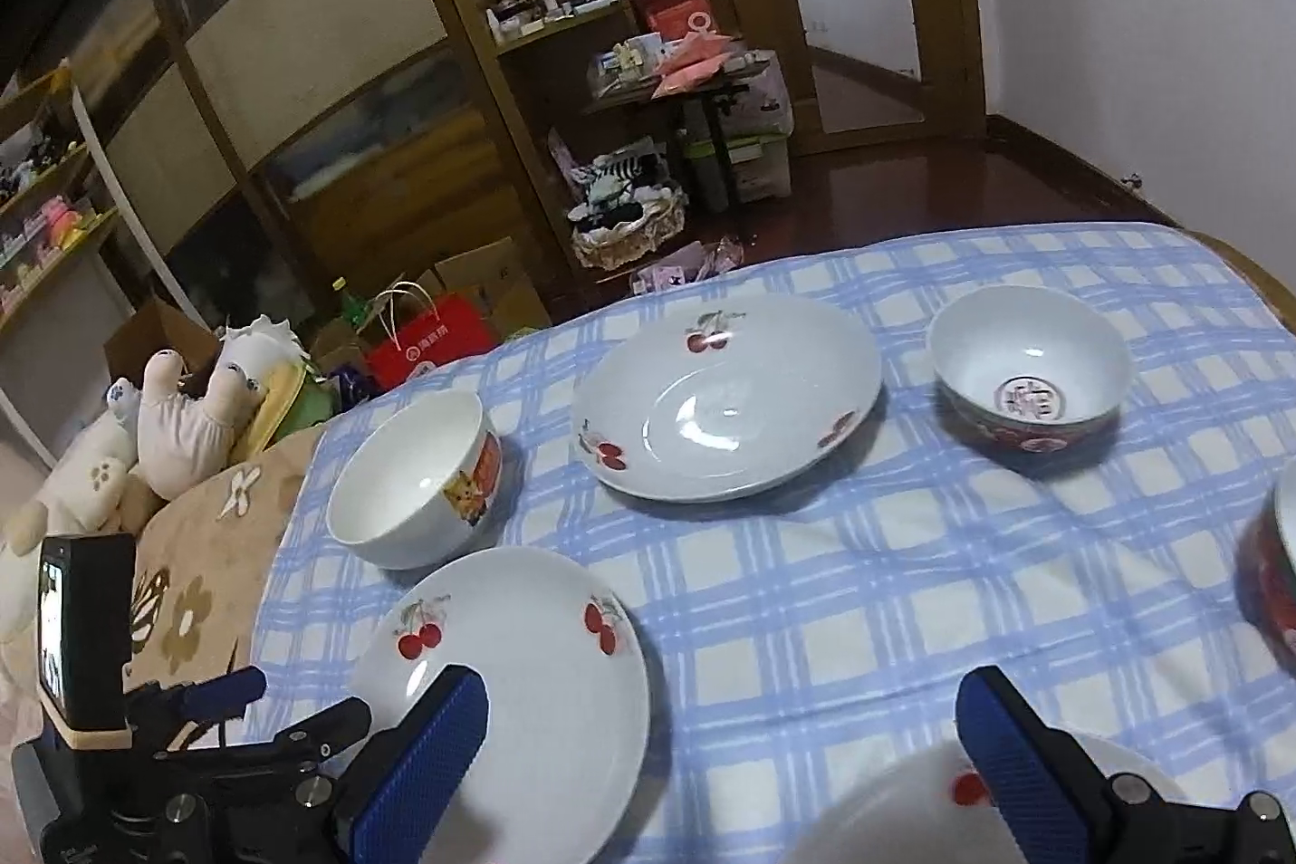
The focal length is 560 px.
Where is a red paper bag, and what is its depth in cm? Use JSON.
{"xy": [430, 339], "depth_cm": 89.7}
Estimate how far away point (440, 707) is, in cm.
8.5
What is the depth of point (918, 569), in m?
0.238
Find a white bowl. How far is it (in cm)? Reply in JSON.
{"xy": [412, 480], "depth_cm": 36.6}
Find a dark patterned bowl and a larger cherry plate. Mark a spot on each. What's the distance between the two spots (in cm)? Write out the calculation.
Dark patterned bowl: pixel (1027, 380), depth ≈ 28.6 cm
Larger cherry plate: pixel (725, 398), depth ≈ 34.9 cm
Offset in the image plane ≈ 17.6 cm
Depth offset = 34.9 - 28.6 = 6.3 cm
Total distance = sqrt(offset in the image plane^2 + depth offset^2) = sqrt(17.6^2 + 6.3^2) = 18.7 cm
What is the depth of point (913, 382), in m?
0.317
